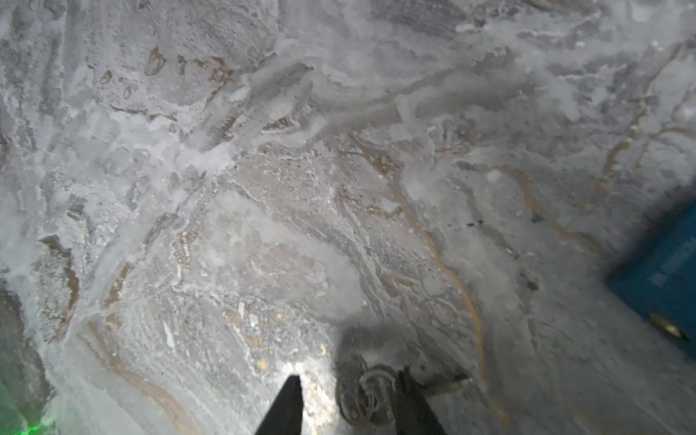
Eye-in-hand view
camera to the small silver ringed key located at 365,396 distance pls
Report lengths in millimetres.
Estimated at 112 mm.
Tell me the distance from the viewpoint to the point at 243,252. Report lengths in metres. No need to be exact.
0.13 m.
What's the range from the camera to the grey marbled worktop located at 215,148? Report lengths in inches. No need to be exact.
I'd say 6 in.
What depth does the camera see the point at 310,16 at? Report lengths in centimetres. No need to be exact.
About 15 cm from the camera.
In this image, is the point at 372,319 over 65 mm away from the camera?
yep
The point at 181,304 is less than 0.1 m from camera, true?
nope
